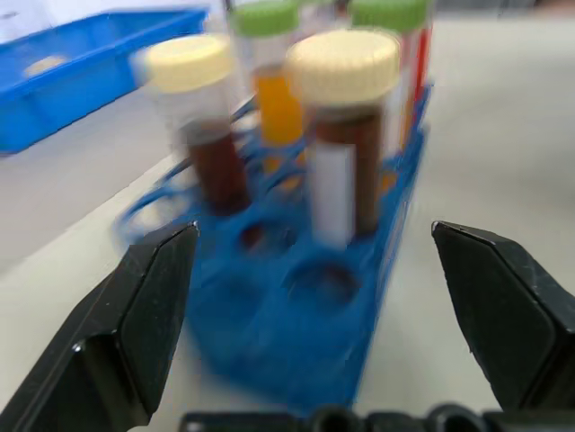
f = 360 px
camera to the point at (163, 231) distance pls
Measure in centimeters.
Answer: 8.7 centimeters
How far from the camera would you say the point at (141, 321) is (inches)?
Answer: 2.6 inches
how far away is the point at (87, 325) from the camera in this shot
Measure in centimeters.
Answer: 5.9 centimeters
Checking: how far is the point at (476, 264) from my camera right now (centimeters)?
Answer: 8.2 centimeters
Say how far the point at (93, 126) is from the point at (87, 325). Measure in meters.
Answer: 0.420 meters
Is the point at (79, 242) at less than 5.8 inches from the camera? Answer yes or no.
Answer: No
